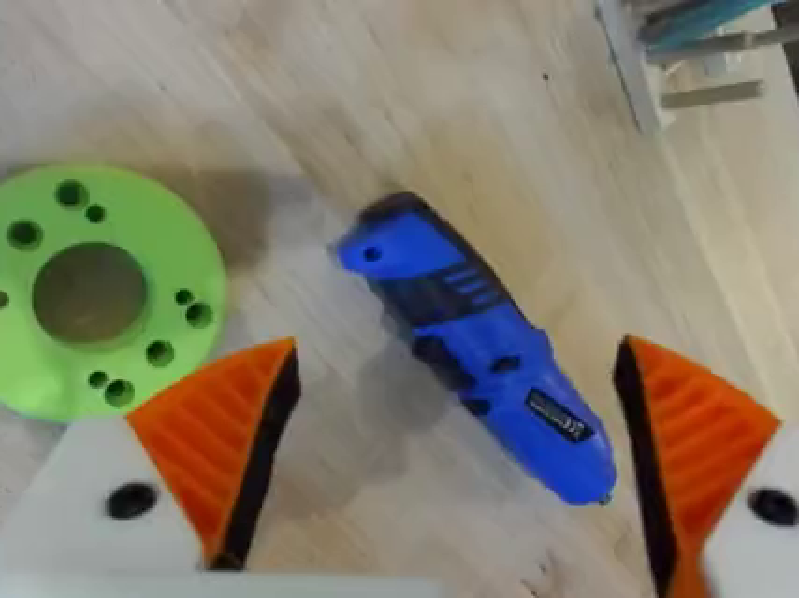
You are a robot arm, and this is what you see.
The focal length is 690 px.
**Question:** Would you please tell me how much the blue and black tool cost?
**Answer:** I'm sorry, but I can't tell its price from the photo.

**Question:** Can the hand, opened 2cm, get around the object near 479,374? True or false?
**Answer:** False

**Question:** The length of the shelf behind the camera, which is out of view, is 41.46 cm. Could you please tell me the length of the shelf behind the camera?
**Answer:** The shelf behind the camera is 41.46 cm long.

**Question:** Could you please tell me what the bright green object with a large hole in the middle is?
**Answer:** A green ring-shaped disc with small holes

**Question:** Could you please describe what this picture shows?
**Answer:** A blue and black handheld tool lies on a wooden surface between two orange and white gripper fingers, with a green ring with holes to the left and part of a rack-like object at the top right.

